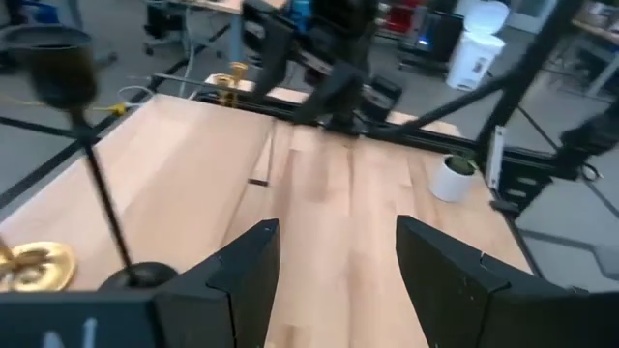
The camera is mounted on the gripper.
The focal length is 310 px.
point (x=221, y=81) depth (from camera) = 0.57 metres
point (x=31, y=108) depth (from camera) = 2.00 metres
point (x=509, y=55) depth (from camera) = 3.92 metres
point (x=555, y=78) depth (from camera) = 4.45 metres
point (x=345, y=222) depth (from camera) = 0.57 metres
